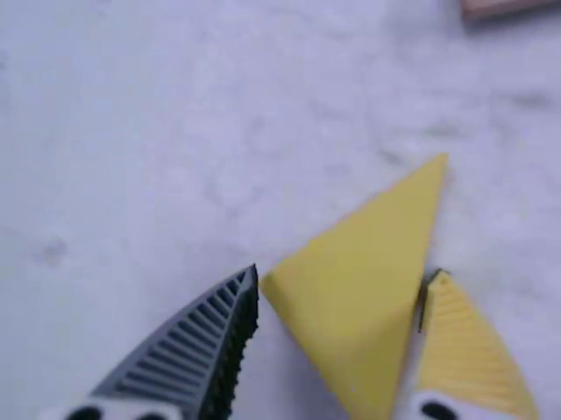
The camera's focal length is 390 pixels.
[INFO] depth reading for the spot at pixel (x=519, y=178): 10.1 cm
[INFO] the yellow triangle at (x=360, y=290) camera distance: 11.2 cm
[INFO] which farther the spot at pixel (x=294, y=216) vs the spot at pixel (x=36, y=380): The spot at pixel (x=36, y=380)
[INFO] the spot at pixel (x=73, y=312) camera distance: 16.6 cm
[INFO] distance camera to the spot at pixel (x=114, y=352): 16.3 cm
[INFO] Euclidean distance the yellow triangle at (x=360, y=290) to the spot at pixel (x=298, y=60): 6.8 cm
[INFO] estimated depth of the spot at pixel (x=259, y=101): 12.1 cm
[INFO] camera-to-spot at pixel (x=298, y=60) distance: 11.4 cm
